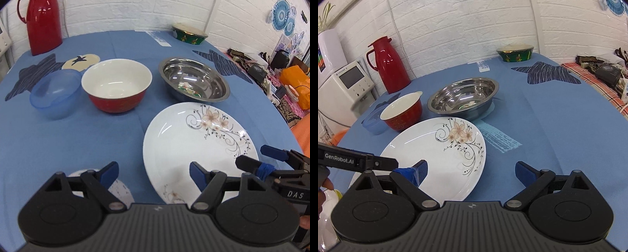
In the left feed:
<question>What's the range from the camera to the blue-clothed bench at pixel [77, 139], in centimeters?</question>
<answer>18.6</answer>
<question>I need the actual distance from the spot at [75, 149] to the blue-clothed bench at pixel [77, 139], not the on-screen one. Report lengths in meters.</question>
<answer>0.016</answer>
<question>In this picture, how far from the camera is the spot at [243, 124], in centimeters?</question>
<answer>27.3</answer>
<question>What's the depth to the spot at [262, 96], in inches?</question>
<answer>14.9</answer>
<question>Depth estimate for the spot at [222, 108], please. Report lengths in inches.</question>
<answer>11.4</answer>
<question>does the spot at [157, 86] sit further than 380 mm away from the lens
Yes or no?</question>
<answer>no</answer>
